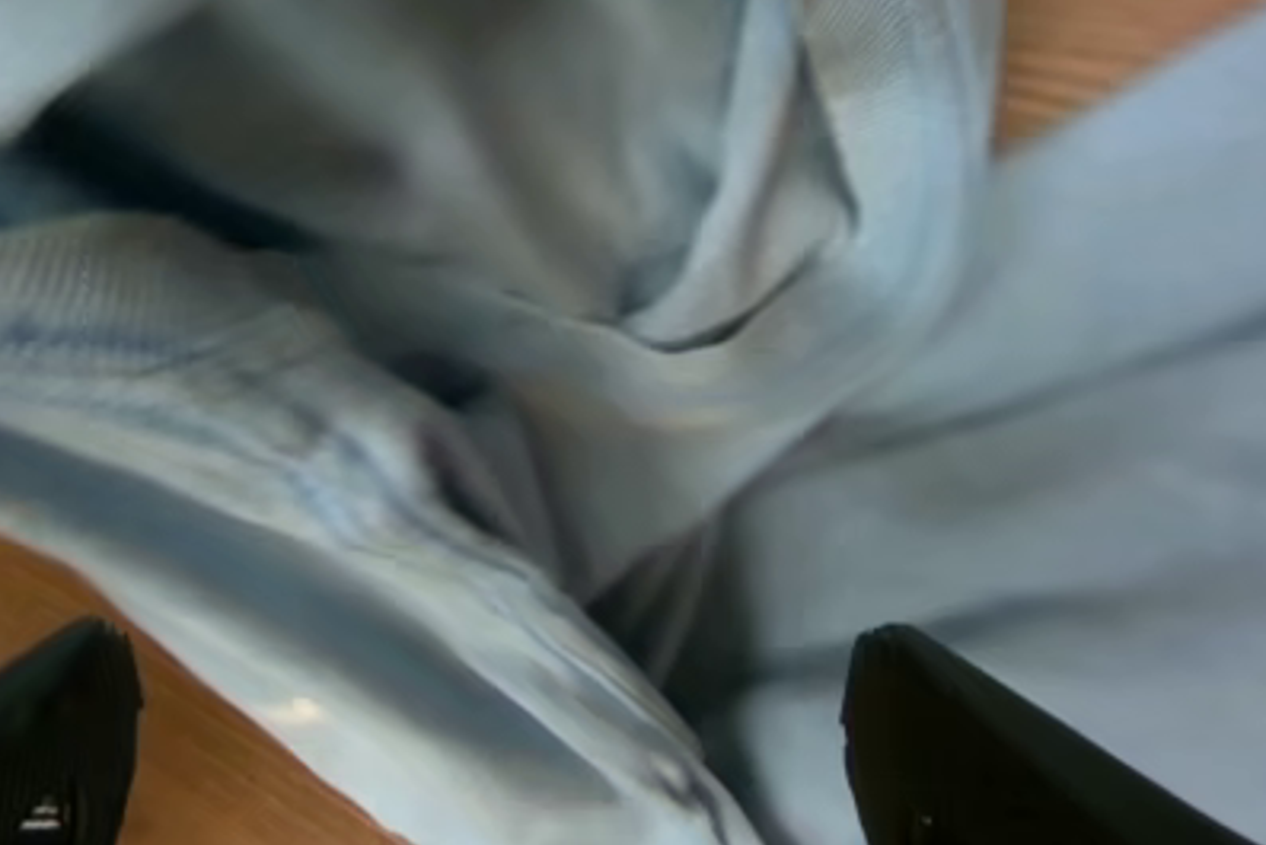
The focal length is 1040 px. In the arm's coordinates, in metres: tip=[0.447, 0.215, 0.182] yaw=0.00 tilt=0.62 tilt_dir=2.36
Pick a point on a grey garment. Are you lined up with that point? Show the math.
Grey garment: at (1168, 489)
Going straight down, the gripper lands at: (827, 433)
Gap right in the picture ≈ 0.074 m
Gap up in the picture ≈ -0.007 m
Picture right, in the arm's axes = (cos(yaw), sin(yaw)) = (cos(0.00), sin(0.00)) = (1.000, 0.000)
Picture up, in the arm's axes = (-sin(yaw), cos(yaw)) = (0.000, 1.000)
Move = gap right * picture right + gap up * picture up = 0.074 * (1.000, 0.000) + (-0.007) * (0.000, 1.000) = (0.074, -0.007) m
Goal = tip + move = (0.447, 0.215) + (0.074, -0.007) = (0.521, 0.208) m
Length of the move = sqrt(0.074^2 + (-0.007)^2) = 0.074 m
Lined up (within 0.02 m)? 0.074 >= 0.02, so no
